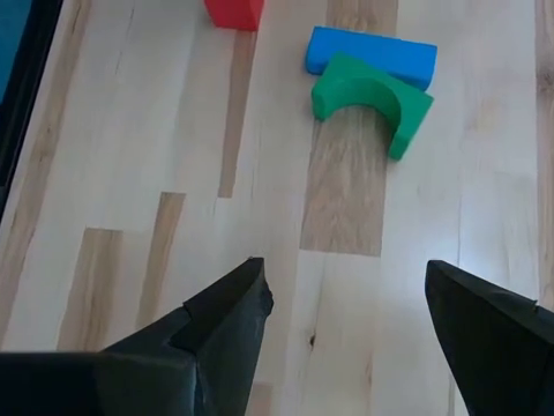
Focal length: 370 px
Give the straight-line distance between the green arch block @ (352, 84) and the tool tip. Measure in centimetres. Leave out the unit. 13.2
I'm teleoperating. How do I nudge the gripper in its own frame to get to the blue block @ (404, 58) (centimetres)? Leave out the unit. Positive means right and down and forward. [4.1, -6.1, 14.1]
